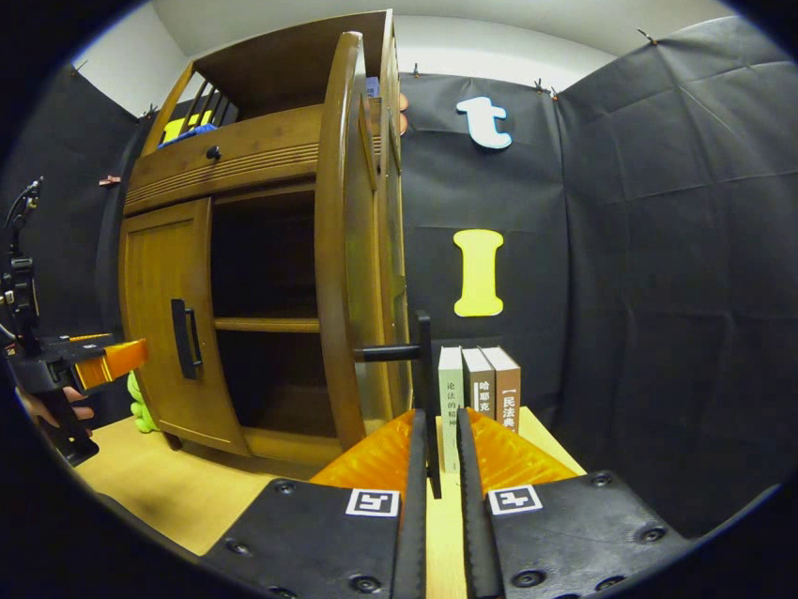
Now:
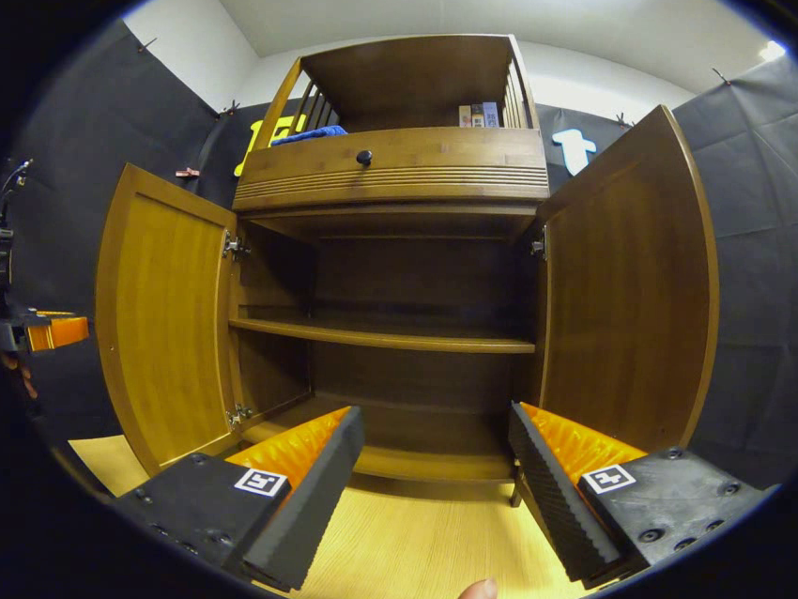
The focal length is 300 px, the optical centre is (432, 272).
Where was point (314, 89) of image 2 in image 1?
[209, 87]
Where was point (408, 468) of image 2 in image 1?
[300, 453]
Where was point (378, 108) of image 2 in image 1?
[272, 95]
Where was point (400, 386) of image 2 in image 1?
[306, 371]
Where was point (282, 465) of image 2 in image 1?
on the gripper
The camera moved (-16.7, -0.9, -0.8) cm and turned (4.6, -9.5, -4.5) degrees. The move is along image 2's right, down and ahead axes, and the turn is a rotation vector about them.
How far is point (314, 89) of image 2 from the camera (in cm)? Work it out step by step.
Match in image 1: (209, 87)
Lens distortion: too large to triangulate
Depth by eye ≈ 70.7 cm
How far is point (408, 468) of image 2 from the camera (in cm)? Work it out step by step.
Match in image 1: (300, 453)
Lens distortion: too large to triangulate
Depth by eye ≈ 45.3 cm
